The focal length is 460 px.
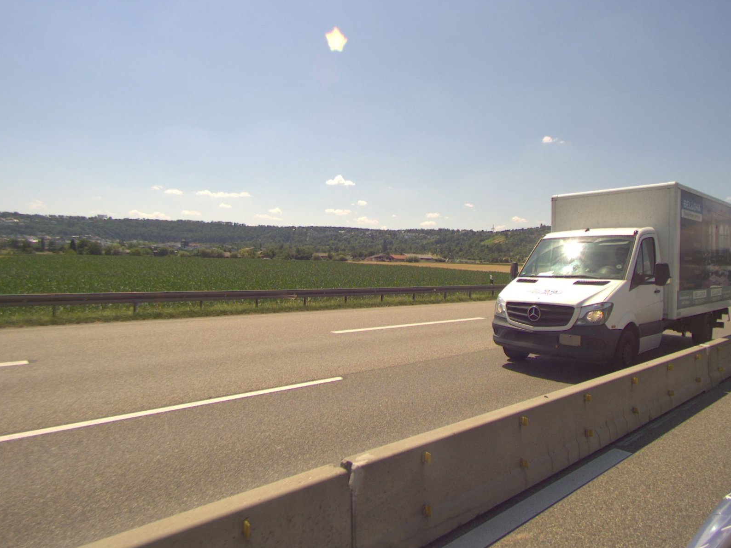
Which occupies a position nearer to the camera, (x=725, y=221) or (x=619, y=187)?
(x=619, y=187)

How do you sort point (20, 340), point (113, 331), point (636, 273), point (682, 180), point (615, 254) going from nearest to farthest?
point (636, 273) < point (682, 180) < point (615, 254) < point (20, 340) < point (113, 331)

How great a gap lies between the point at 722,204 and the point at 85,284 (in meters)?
40.4

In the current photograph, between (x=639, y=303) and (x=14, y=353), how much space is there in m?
10.1

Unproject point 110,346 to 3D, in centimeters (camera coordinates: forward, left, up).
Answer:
(869, 479, -131)

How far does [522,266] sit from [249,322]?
298 inches

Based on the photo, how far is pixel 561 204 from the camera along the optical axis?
925 centimetres

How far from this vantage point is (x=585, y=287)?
6.76 meters

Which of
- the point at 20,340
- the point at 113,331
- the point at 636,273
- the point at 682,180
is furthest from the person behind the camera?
the point at 113,331

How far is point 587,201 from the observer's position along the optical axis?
348 inches

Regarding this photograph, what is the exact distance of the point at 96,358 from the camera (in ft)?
24.7

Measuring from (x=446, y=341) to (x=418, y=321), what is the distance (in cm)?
354

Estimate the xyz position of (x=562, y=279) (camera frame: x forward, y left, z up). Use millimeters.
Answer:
(7237, -3143, -84)

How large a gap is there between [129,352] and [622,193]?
30.4 ft

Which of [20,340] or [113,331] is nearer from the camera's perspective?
[20,340]

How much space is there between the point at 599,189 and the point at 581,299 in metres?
3.12

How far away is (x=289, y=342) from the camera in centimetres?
920

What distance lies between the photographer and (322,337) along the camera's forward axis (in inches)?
396

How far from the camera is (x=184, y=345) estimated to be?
8.92m

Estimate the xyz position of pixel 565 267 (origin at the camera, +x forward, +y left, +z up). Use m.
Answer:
(8.76, -3.87, 0.12)

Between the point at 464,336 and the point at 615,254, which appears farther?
the point at 464,336

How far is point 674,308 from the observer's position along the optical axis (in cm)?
770

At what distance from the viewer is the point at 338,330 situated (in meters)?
11.2
